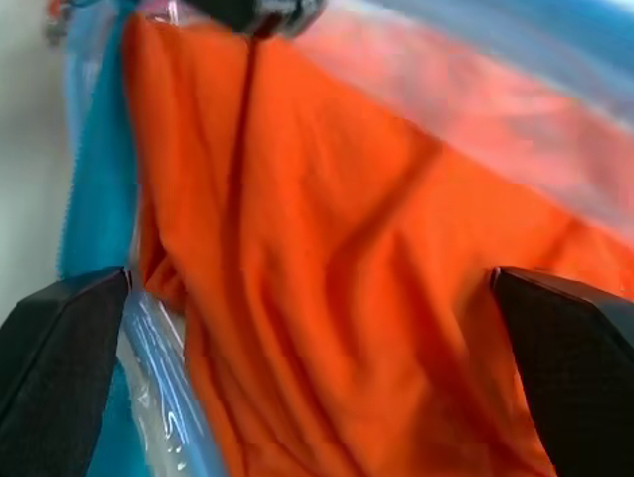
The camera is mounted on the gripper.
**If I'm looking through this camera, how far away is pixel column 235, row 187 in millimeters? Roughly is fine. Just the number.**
95

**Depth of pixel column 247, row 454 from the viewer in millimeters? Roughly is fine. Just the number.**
90

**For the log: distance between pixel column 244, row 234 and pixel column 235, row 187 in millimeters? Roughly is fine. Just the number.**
9

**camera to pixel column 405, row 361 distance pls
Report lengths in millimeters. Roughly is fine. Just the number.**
94

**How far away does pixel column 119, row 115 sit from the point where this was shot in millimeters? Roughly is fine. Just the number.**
97

